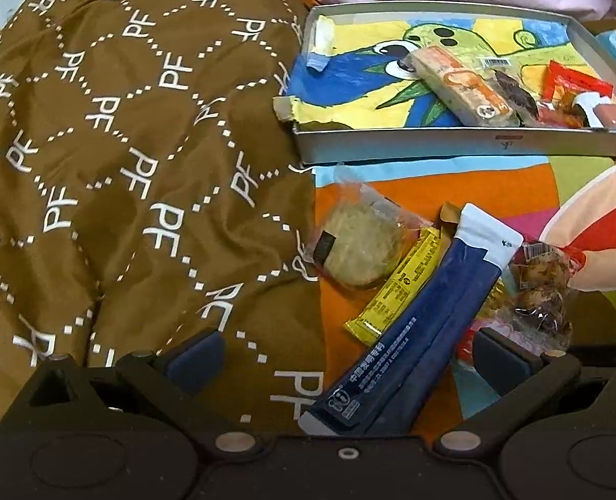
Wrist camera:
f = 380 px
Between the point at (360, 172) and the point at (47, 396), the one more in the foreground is the point at (47, 396).
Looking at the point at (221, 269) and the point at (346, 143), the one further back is the point at (346, 143).
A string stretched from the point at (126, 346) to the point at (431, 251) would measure 19 centimetres.
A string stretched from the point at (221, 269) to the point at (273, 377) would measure 8 centimetres.
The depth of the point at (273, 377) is 19 centimetres.
